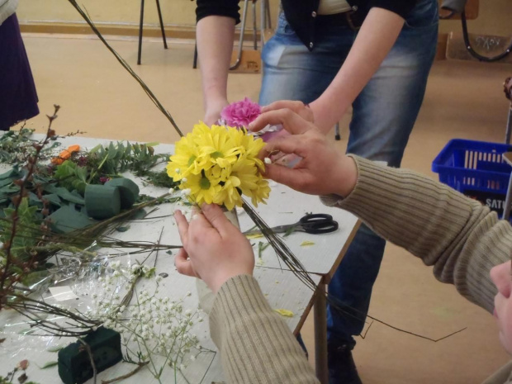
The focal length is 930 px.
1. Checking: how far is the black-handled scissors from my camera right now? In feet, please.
About 5.5 feet.
